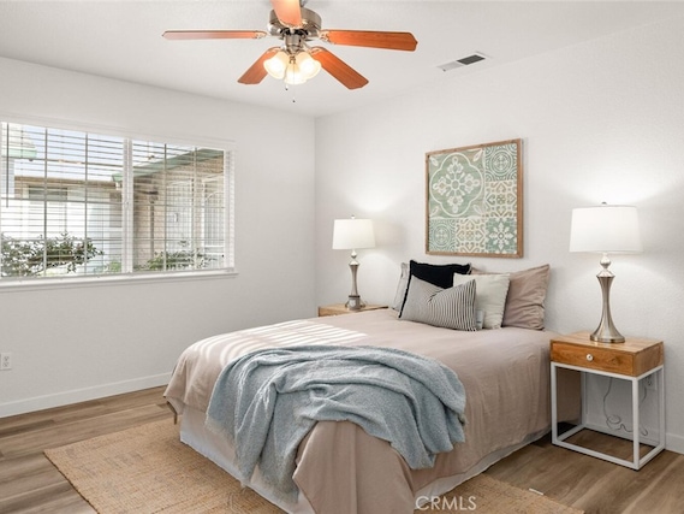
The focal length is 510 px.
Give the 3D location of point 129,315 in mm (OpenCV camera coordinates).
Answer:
(-1773, 491, 4300)

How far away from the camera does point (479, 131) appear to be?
4.01 metres

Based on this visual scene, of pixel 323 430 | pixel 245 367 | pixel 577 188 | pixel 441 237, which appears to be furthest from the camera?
pixel 441 237

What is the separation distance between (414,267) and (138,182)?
2442mm

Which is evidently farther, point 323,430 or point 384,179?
point 384,179

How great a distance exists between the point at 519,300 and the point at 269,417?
206 cm

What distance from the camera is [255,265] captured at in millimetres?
5113

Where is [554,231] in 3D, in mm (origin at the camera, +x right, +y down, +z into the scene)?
(1480, -176, 3564)

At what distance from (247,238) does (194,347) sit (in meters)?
2.03

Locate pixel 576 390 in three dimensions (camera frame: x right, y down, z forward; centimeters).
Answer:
(154, 88, 336)

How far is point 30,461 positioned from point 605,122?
13.3 ft

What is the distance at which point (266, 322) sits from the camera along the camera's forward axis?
205 inches

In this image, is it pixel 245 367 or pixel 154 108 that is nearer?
pixel 245 367

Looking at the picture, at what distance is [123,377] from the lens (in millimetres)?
4269

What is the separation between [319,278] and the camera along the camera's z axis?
18.3 feet

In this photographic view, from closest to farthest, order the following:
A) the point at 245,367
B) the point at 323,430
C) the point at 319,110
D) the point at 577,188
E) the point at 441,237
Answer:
the point at 323,430
the point at 245,367
the point at 577,188
the point at 441,237
the point at 319,110

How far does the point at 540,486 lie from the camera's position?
2.61 m

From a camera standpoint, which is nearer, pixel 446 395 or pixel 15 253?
pixel 446 395

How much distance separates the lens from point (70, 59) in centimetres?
372

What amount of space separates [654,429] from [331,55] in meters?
2.90

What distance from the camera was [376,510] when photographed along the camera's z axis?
2003 millimetres

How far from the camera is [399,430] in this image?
2145 millimetres

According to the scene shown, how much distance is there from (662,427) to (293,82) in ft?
9.59
